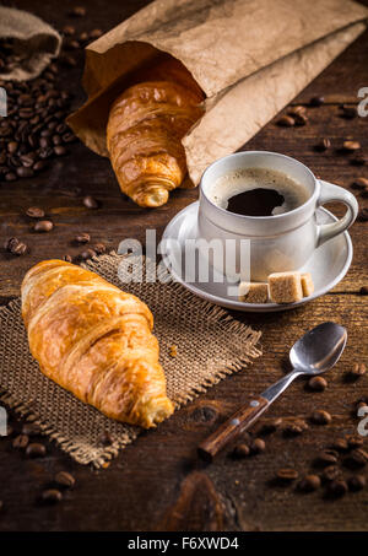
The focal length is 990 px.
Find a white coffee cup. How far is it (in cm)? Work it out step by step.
Location: (271, 230)
Edges: (198, 217), (355, 219)
Size in the image = √((355 − 198)² + (219 − 217)²) = 157 px
True size ≈ 11.7 cm
Depth = focal length × true size / size in the image = 990 × 11.7 / 157 = 73.8 cm
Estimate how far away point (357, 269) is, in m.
0.799
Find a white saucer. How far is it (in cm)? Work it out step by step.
Location: (317, 265)
Edges: (164, 258), (346, 268)
Size in the image = √((346 − 164)² + (268 − 258)²) = 182 px
True size ≈ 14.2 cm
Depth = focal length × true size / size in the image = 990 × 14.2 / 182 = 77.2 cm
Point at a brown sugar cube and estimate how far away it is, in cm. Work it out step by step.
Location: (285, 287)
Edges: (269, 284), (302, 291)
Size in the image = √((302 − 269)² + (291 − 284)²) = 34 px
True size ≈ 2.5 cm
Depth = focal length × true size / size in the image = 990 × 2.5 / 34 = 72.8 cm
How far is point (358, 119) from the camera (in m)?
0.972
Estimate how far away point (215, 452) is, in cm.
65.3
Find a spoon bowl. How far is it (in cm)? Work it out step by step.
Location: (319, 349)
Edges: (295, 368), (344, 328)
Size in the image = √((344 − 295)² + (368 − 328)²) = 63 px
True size ≈ 4.6 cm
Depth = focal length × true size / size in the image = 990 × 4.6 / 63 = 72.3 cm
